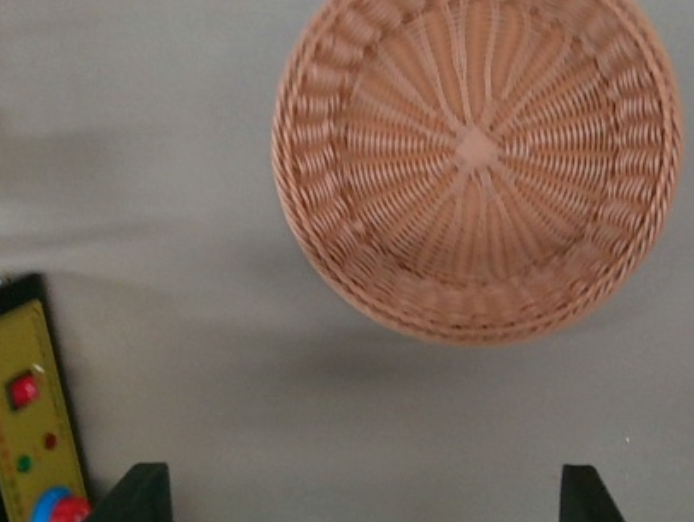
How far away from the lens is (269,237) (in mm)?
561

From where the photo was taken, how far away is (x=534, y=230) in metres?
0.514

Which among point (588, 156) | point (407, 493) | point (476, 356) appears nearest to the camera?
point (588, 156)

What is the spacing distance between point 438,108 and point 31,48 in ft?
1.069

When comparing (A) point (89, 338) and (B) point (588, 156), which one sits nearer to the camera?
(B) point (588, 156)

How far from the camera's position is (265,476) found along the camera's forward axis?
24.23 inches

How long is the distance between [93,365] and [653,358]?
48.9cm

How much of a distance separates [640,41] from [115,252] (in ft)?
1.461

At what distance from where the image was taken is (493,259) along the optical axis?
0.524 meters

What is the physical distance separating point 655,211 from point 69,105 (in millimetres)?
464

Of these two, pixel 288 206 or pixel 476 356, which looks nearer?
pixel 288 206

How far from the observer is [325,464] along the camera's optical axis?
1.983 ft

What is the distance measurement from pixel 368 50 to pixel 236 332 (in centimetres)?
26.1

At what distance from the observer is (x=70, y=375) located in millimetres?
617

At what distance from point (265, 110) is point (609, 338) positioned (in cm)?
33.9

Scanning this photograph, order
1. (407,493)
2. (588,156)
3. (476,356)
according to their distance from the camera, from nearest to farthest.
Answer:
(588,156)
(476,356)
(407,493)

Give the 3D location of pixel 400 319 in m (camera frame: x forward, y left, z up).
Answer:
(0.499, -0.041, -0.044)

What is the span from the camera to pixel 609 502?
0.400 ft

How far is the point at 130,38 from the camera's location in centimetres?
53.9

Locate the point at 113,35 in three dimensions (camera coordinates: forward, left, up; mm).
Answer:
(540, 181, 177)

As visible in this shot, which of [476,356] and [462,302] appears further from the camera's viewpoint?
[476,356]

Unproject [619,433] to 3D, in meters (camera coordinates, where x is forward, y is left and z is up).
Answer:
(0.558, -0.239, -0.152)

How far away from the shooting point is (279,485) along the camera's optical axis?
0.616m
